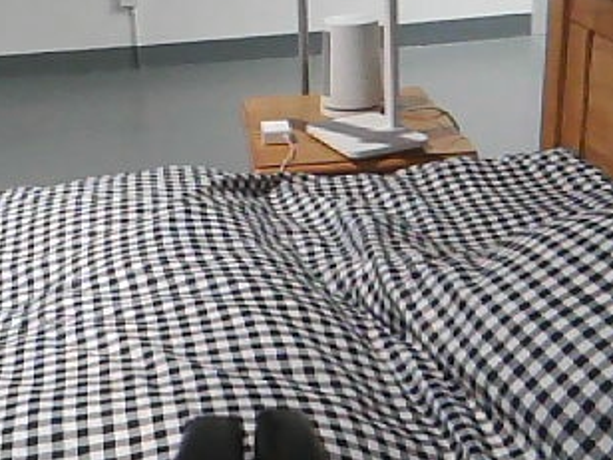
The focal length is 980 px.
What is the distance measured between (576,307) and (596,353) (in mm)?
62

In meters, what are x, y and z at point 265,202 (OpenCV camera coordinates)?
(-0.058, -0.040, 1.429)

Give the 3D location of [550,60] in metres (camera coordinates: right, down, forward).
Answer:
(0.400, -0.277, 1.648)

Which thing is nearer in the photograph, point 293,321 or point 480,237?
point 293,321

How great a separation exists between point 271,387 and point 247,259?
293 millimetres

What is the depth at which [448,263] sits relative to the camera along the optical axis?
106.1 cm

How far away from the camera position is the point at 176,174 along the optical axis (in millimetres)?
1431

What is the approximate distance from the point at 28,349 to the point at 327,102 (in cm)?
114.2

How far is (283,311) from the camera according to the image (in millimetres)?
1022

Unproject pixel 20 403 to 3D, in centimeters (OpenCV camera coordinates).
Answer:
(-25.8, 15.8, 87.7)

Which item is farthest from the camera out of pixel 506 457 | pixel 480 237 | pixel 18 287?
pixel 480 237

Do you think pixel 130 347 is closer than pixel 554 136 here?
Yes

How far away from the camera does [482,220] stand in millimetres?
1360

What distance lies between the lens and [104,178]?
57.12 inches

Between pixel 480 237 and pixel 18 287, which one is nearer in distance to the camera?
pixel 18 287

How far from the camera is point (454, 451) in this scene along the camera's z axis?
2.848 feet

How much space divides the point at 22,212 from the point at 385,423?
0.696 meters

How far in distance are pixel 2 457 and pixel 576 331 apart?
497mm

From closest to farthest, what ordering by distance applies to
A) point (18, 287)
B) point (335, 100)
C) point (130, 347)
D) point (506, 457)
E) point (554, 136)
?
1. point (506, 457)
2. point (130, 347)
3. point (18, 287)
4. point (554, 136)
5. point (335, 100)

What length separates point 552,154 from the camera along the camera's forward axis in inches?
61.86

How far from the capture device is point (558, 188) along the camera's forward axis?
1.444m

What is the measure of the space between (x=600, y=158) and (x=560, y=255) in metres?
0.629

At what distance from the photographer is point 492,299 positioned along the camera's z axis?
0.952m
